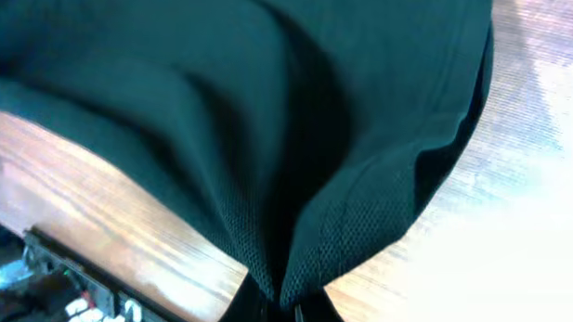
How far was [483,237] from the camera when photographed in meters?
0.242

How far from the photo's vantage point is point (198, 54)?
281 mm

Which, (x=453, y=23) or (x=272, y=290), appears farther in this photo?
(x=453, y=23)

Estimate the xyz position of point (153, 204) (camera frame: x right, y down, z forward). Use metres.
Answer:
(-0.176, 0.058, 0.398)

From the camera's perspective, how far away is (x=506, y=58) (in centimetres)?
20.0

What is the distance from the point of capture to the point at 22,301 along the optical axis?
43.7 centimetres

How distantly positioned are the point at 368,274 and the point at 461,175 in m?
0.131

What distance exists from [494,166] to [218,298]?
14.04 inches

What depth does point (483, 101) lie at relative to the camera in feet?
0.696

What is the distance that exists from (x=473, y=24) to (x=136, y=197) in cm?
41.3

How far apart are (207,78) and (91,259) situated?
0.430 meters

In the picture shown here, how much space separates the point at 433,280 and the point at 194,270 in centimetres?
29.4

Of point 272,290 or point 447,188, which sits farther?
point 447,188

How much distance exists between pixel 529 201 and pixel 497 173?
3.1cm

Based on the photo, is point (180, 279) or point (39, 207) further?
point (39, 207)

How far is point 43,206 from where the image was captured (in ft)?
1.724

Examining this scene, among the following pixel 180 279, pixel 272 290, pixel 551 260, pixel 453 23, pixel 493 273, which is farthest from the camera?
pixel 180 279

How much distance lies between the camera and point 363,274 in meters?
0.300

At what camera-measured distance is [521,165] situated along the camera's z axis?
8.50 inches

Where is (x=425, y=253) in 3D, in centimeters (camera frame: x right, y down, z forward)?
(12.4, 8.3, 26.7)

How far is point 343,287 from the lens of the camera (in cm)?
31.6

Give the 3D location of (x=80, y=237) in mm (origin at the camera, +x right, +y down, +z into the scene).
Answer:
(-349, 129, 506)

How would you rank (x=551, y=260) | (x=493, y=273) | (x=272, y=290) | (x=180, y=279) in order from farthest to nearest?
(x=180, y=279), (x=493, y=273), (x=551, y=260), (x=272, y=290)
